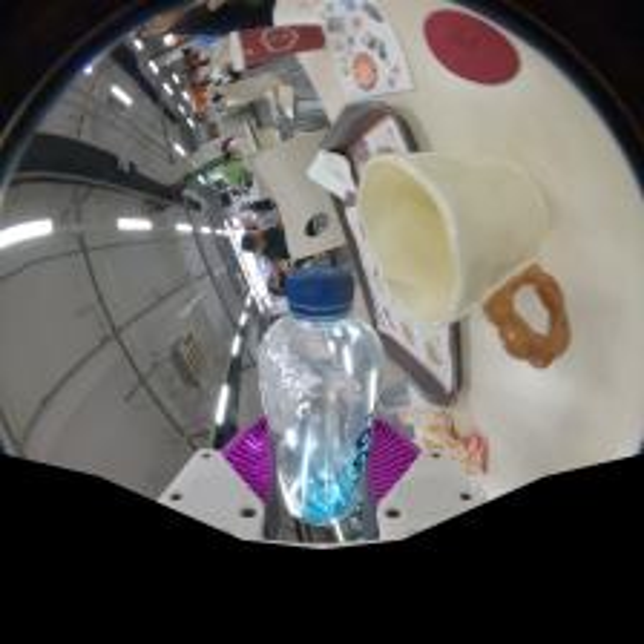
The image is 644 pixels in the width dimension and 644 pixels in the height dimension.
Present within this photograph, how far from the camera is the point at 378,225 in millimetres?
150

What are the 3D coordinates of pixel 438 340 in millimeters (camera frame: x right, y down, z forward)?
(154, 27, 312)

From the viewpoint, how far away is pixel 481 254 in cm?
8.2

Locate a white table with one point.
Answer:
(564, 424)

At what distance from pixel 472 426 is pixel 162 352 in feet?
16.344

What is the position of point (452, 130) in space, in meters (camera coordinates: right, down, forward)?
(0.103, -0.151, 0.133)

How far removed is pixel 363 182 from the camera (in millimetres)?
128

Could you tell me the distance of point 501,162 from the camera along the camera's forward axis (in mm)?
98

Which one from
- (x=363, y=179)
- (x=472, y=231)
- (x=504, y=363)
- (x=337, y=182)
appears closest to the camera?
(x=472, y=231)

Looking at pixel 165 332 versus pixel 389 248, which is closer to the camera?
pixel 389 248

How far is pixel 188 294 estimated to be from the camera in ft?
18.349

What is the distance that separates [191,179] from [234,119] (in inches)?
81.07

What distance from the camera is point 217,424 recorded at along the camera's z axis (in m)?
3.558

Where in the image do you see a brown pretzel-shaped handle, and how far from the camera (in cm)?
[527,311], 14.7 cm

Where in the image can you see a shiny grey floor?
[102,288]

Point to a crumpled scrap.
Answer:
(447, 438)

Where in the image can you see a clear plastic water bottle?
(317, 389)

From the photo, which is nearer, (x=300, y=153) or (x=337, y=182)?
(x=337, y=182)

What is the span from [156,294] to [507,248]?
555.8cm

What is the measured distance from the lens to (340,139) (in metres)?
0.276

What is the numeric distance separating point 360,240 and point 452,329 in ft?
0.825

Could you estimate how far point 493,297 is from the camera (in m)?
0.094

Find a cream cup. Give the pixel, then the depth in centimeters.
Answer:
(452, 231), 7.9 centimeters
